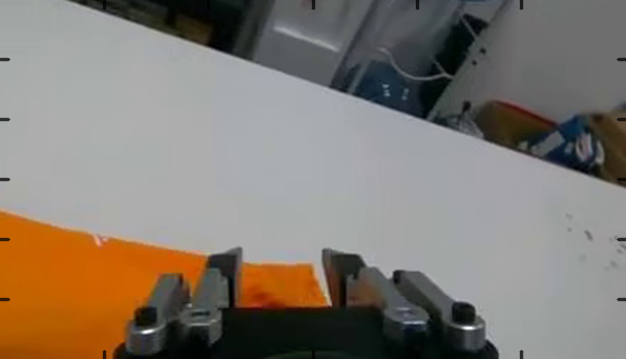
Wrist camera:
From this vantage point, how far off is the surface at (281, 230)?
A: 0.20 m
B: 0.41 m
B

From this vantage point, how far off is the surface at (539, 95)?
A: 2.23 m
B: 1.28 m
A

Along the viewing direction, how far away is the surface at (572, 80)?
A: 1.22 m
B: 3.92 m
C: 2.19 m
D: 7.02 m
C

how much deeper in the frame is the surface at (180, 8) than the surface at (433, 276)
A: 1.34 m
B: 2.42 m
A

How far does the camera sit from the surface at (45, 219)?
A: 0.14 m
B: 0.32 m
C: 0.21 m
B

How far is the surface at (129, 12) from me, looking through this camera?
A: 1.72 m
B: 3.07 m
A

